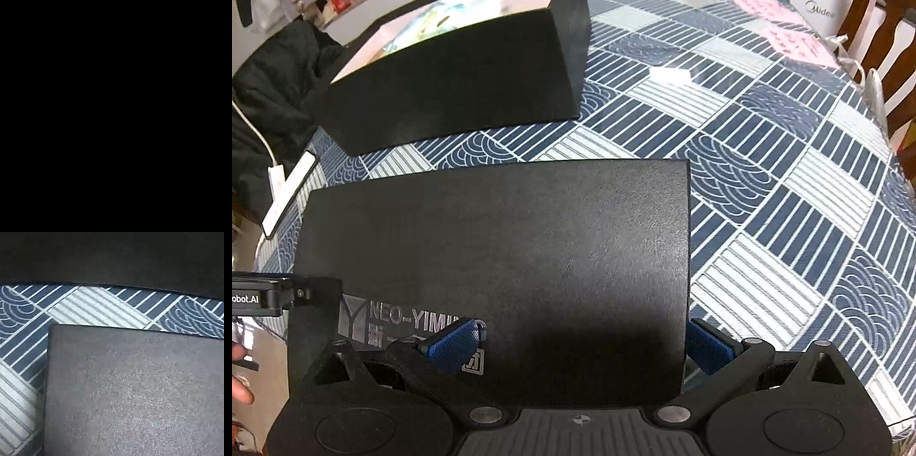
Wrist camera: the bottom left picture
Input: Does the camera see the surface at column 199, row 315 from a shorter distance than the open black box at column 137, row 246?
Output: no
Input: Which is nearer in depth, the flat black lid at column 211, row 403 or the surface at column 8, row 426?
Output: The flat black lid at column 211, row 403 is in front.
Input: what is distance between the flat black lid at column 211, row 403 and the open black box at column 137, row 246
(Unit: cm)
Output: Close to 15 cm.
